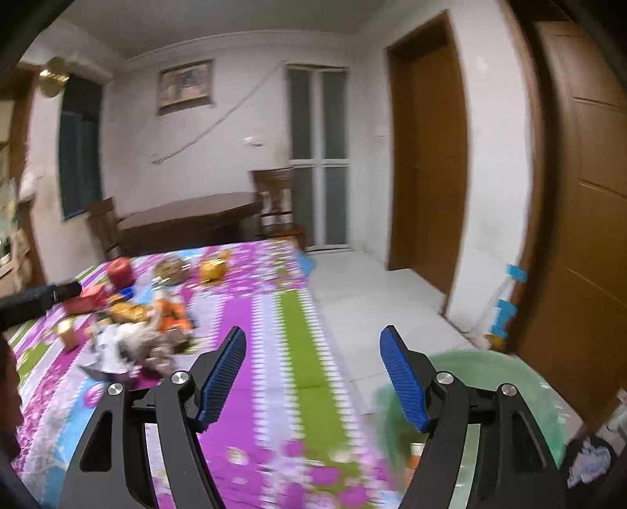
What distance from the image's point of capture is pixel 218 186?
2.194 m

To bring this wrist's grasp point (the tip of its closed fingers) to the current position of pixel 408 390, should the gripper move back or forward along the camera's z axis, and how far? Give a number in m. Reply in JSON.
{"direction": "back", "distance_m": 0.055}

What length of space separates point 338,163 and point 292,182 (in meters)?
0.571

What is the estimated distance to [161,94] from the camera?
1.615 metres

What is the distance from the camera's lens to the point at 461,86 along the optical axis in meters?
1.086

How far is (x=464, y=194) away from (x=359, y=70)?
2.023m

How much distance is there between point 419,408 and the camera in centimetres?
6.3

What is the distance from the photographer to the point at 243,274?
0.482 metres

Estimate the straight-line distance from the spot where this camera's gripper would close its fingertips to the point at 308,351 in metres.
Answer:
0.152

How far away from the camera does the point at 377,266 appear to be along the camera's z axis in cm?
237.8

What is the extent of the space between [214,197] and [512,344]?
8.171ft

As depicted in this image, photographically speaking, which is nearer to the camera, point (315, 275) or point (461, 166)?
point (461, 166)

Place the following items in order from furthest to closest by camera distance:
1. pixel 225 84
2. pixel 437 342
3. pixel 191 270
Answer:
pixel 225 84
pixel 437 342
pixel 191 270

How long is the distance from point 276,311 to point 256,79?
99.86 inches

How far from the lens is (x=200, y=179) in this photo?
2118mm

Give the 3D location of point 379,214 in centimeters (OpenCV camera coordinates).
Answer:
(67.4, -51.6, 232.8)

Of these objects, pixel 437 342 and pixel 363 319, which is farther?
pixel 363 319

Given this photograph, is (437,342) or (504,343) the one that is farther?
(437,342)

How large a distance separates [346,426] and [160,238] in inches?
56.71

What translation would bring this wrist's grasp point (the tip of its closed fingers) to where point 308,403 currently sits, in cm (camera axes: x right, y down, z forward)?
(-0.5, 9.3, 6.9)

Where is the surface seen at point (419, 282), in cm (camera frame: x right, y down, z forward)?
(95.9, 15.5, 200.7)

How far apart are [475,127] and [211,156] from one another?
2252 millimetres

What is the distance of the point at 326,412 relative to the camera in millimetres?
187

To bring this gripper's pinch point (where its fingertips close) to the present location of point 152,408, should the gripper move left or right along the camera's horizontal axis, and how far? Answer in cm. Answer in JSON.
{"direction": "left", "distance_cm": 5.6}

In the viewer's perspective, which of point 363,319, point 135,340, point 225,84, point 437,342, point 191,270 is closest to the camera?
point 135,340

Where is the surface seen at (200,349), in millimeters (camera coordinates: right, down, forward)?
(-144, 107, 269)

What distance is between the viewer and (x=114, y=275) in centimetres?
40.1
